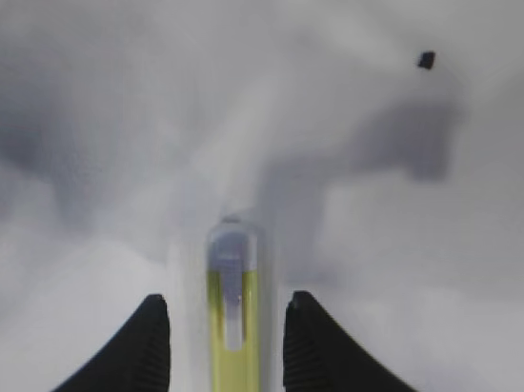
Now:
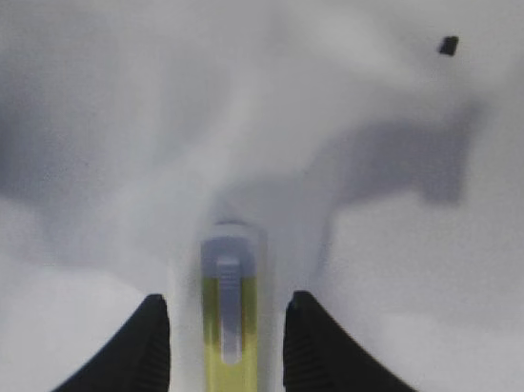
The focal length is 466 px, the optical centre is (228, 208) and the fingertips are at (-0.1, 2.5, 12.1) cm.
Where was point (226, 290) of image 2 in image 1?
[228, 282]
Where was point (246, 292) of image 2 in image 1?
[247, 285]
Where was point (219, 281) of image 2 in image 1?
[222, 274]
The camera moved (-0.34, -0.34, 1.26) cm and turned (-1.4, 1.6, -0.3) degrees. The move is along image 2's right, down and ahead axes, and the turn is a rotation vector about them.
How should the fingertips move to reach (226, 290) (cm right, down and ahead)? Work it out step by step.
In image 1: (228, 282)
Lens distortion: small
Without the rotation = (228, 282) rotated by (1.4, -1.6, 0.3) degrees = (215, 270)
Parallax in y = 270 − 290 = -20 px
Pixels from centre = 270 − 208 = 62 px
Depth = (focal length × move down − pixels from centre × move ahead) / parallax = (466 × (-0.34) − 62 × 1.26) / (-20) = (-158.44 − 78.12) / (-20) = -236.56 / (-20) = 11.8 cm
Right of the camera = (x − centre x) × depth / focal length = (226 − 228) × 11.8 / 466 = -0.1 cm
Down from the camera = (y − centre y) × depth / focal length = (290 − 208) × 11.8 / 466 = 2.1 cm
From the fingertips = (right, down, depth) − fingertips = (-0.1, 2.1, 11.8) − (-0.1, 2.5, 12.1) = (0.0, -0.4, -0.3) cm
If I closed now, would that point be between the fingertips? yes
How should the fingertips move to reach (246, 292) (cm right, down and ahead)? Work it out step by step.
In image 1: (247, 285)
Lens distortion: small
Without the rotation = (247, 285) rotated by (1.4, -1.6, 0.3) degrees = (234, 273)
Parallax in y = 273 − 292 = -19 px
Pixels from centre = 273 − 208 = 65 px
Depth = (focal length × move down − pixels from centre × move ahead) / parallax = (466 × (-0.34) − 65 × 1.26) / (-19) = (-158.44 − 81.9) / (-19) = -240.34 / (-19) = 12.6 cm
Right of the camera = (x − centre x) × depth / focal length = (246 − 228) × 12.6 / 466 = 0.5 cm
Down from the camera = (y − centre y) × depth / focal length = (292 − 208) × 12.6 / 466 = 2.3 cm
From the fingertips = (right, down, depth) − fingertips = (0.5, 2.3, 12.6) − (-0.1, 2.5, 12.1) = (0.6, -0.2, 0.5) cm
If I closed now, would that point be between the fingertips? maybe
